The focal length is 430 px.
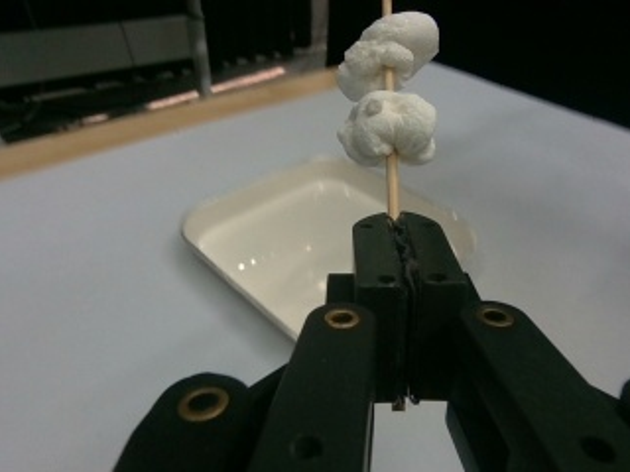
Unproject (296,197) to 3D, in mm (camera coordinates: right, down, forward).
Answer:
(-13, -29, 328)

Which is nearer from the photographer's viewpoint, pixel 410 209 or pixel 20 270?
pixel 20 270

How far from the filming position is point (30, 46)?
4.651ft

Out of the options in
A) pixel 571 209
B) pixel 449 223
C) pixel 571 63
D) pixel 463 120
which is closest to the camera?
pixel 449 223

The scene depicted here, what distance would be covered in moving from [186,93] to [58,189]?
181.4cm

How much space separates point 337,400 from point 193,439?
18mm

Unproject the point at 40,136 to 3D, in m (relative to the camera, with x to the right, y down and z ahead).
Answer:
(-0.990, -0.361, 1.623)

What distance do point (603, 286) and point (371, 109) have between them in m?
0.23

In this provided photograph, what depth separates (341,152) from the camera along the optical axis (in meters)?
0.39

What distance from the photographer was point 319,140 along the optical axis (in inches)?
16.04

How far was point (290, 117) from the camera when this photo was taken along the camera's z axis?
0.44m

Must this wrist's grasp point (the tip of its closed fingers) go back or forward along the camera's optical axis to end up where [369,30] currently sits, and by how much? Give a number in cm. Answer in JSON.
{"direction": "forward", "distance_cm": 5.1}

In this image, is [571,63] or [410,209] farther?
[571,63]

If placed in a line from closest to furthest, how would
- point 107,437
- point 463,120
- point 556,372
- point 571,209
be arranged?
point 556,372 → point 107,437 → point 571,209 → point 463,120

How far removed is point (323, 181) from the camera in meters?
0.34

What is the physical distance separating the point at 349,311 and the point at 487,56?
41.61 inches

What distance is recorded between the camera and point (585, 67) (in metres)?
0.80

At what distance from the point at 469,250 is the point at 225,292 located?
153mm

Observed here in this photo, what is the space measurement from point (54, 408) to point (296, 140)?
0.28 m

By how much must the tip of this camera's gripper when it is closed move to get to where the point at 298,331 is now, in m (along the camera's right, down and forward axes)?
(-0.029, 0.045, 0.118)

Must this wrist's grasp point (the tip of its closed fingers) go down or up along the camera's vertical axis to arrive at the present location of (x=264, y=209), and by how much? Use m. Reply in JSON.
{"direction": "up", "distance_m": 0.026}

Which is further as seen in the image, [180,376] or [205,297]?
[205,297]

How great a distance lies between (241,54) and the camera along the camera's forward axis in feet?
7.52

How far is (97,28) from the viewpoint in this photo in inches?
59.25

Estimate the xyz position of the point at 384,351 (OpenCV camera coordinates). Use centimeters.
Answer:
(1.3, 2.2, 8.0)

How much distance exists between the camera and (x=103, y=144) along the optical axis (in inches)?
16.49

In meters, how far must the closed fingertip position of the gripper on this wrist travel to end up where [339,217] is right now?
0.20
